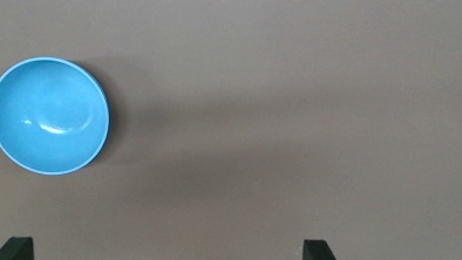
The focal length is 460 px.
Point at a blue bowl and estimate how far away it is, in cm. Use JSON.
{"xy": [48, 113], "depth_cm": 54.6}
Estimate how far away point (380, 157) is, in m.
0.55
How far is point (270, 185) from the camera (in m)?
0.56
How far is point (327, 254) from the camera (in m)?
0.14
